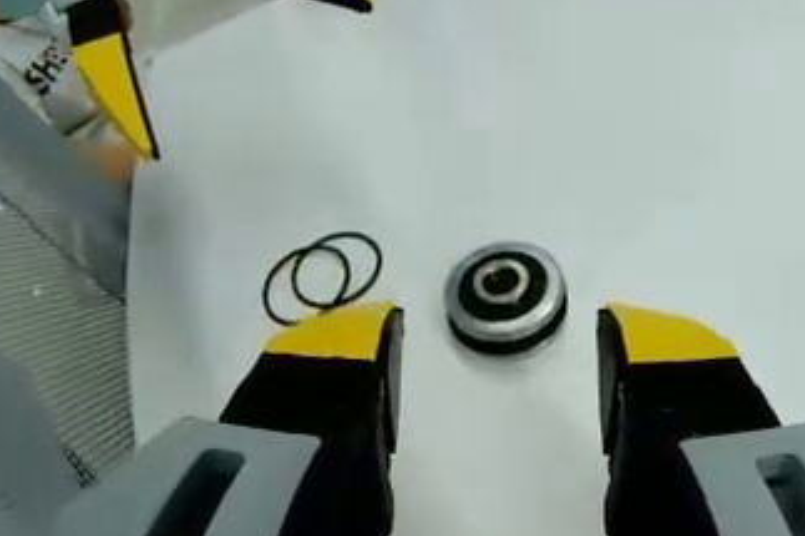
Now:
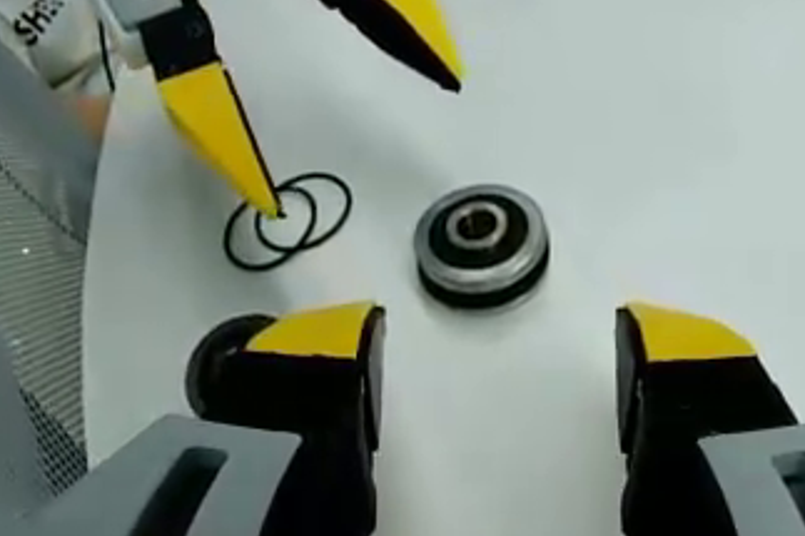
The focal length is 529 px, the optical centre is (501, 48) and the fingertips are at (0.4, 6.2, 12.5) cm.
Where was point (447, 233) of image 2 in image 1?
[474, 288]
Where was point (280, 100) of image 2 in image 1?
[300, 152]
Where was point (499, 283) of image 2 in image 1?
[523, 333]
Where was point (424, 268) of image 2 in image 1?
[454, 318]
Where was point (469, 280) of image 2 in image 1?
[496, 331]
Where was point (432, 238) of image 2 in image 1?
[460, 292]
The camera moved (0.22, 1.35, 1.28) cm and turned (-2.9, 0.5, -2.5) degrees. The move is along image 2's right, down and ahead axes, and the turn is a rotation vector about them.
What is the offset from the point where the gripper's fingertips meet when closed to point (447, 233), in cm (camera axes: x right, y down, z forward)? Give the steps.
In image 1: (474, 288)
Lens distortion: too large to triangulate
Depth ≈ 15.6 cm
Right of the camera ≈ -1.7 cm
Down from the camera ≈ 5.7 cm
Offset = (right, down, depth) - fingertips = (-1.7, 5.7, 15.6) - (0.4, 6.2, 12.5) = (-2.1, -0.5, 3.1) cm
Between the fingers? no
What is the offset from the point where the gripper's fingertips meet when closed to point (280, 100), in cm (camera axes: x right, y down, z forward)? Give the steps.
In image 1: (300, 152)
Lens distortion: too large to triangulate
Depth ≈ 27.2 cm
Right of the camera ≈ -12.1 cm
Down from the camera ≈ 2.9 cm
Offset = (right, down, depth) - fingertips = (-12.1, 2.9, 27.2) - (0.4, 6.2, 12.5) = (-12.5, -3.3, 14.7) cm
Between the fingers? no
